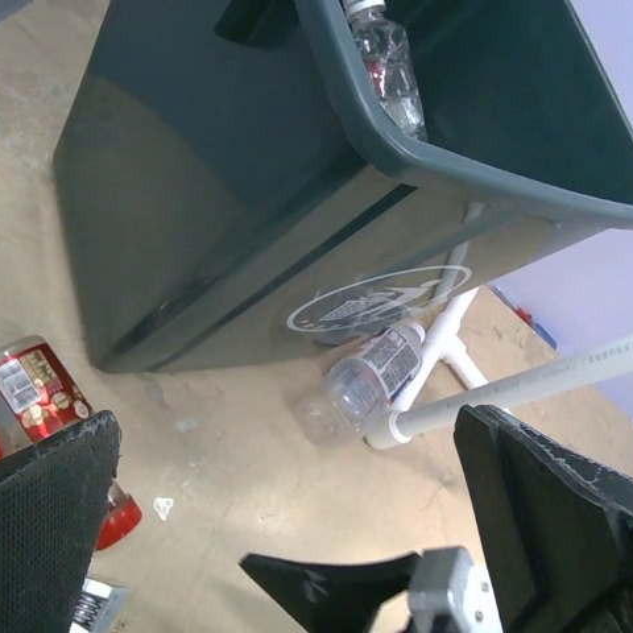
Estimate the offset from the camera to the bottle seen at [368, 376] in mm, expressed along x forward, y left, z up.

(550, -38, -53)

